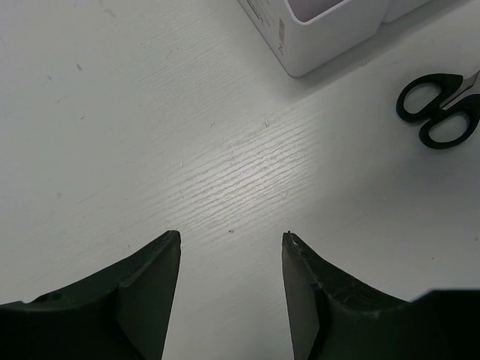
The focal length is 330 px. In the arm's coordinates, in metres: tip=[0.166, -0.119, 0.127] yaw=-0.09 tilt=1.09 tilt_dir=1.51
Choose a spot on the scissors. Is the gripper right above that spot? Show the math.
Scissors: at (455, 87)
Where the gripper would land: (244, 252)
Offset right in the image: about 0.177 m
Offset up in the image: about 0.135 m
Image right, in the arm's axes = (cos(yaw), sin(yaw)) = (cos(-0.09), sin(-0.09)) = (0.996, -0.090)
Image up, in the arm's axes = (-sin(yaw), cos(yaw)) = (0.090, 0.996)
Move = offset right * image right + offset up * image up = 0.177 * (0.996, -0.090) + 0.135 * (0.090, 0.996) = (0.188, 0.119) m
New position = tip + move = (0.166, -0.119) + (0.188, 0.119) = (0.354, 0.000) m
Distance to move = sqrt(0.188^2 + 0.119^2) = 0.222 m
Lined up (within 0.02 m)? 0.222 >= 0.02, so no
